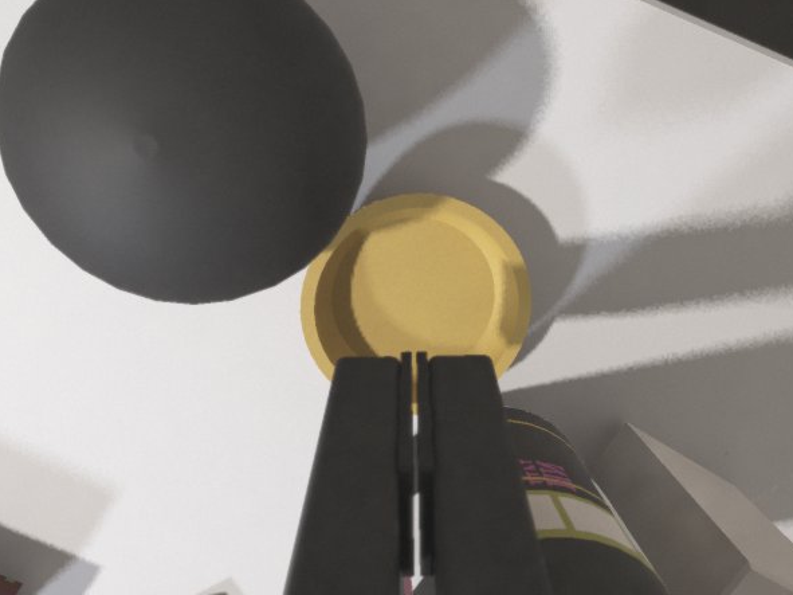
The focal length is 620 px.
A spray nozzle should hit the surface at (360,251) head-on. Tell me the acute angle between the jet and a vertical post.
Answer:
approx. 0°
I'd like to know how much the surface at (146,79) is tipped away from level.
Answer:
approx. 17°
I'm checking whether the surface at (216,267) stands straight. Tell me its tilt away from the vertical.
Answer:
approx. 51°
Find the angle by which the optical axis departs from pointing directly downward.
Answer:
approx. 18°
